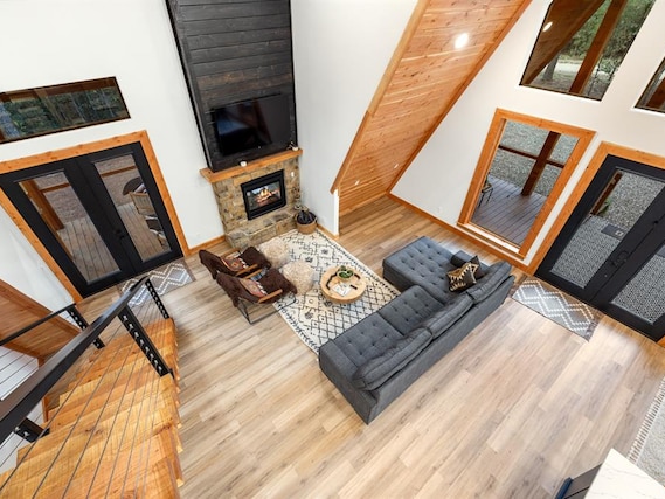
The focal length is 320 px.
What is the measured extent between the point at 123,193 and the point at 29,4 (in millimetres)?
3036

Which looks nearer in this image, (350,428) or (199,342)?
(350,428)

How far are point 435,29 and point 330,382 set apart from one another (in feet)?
13.0

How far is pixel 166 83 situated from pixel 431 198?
477cm

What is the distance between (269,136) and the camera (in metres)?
5.12

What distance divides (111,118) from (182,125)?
2.84 feet

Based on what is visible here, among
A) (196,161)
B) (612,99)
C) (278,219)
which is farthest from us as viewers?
(278,219)

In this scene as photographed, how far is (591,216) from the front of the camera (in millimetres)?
5961

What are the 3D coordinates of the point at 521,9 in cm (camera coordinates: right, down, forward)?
(226, -288, 393)

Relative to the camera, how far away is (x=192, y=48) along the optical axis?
3.92m

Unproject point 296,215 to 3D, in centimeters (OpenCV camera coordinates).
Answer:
(-72, -66, 616)

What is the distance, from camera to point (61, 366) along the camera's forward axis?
4.08ft

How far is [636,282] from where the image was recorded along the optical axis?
487 centimetres

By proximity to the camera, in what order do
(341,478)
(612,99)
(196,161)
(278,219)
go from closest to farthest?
(341,478) → (612,99) → (196,161) → (278,219)

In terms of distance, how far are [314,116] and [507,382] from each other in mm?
4460

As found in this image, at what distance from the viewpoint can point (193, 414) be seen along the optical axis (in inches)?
137

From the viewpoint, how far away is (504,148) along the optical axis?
20.9 feet

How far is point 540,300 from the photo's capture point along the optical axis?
485cm

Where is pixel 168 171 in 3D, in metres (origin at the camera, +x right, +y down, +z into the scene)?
(-2.47, -1.18, 4.66)

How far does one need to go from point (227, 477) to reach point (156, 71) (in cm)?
474

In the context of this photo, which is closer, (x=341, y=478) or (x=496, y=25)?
(x=341, y=478)

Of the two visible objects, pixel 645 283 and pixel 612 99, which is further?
pixel 645 283

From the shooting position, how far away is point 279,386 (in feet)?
12.3
